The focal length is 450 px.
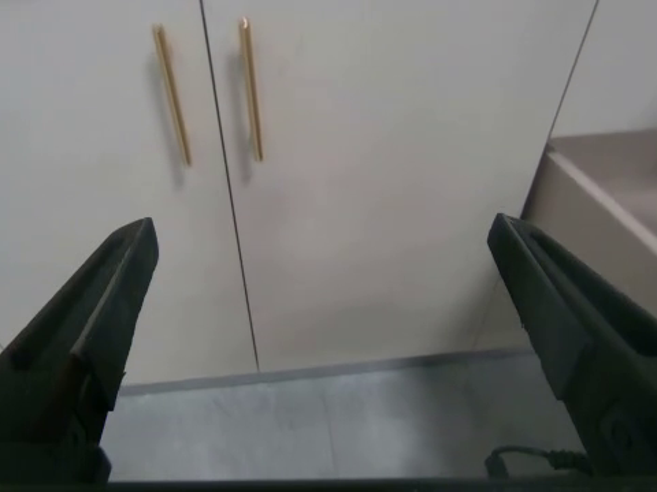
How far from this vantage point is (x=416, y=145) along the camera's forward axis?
555mm

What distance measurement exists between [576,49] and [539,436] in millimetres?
664

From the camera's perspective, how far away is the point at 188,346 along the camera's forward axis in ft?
2.358

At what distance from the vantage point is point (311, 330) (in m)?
0.746

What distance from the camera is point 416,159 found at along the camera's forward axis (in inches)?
22.37

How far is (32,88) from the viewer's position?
0.423 meters

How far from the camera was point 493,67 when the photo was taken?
0.509 metres

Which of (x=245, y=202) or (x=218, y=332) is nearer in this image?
(x=245, y=202)

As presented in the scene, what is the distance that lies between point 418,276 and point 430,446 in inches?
13.28

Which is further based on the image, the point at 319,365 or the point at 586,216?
the point at 319,365

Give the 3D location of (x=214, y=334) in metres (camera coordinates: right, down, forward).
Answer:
(-0.187, 0.142, 0.710)

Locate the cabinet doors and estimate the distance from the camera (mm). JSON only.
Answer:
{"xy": [219, 178], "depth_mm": 530}

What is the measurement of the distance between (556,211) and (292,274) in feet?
1.197

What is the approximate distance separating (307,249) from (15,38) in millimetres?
403

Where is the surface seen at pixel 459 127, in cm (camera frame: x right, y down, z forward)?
(15.3, -14.1, 55.1)

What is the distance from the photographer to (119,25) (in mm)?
404

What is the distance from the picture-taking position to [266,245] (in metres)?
0.611
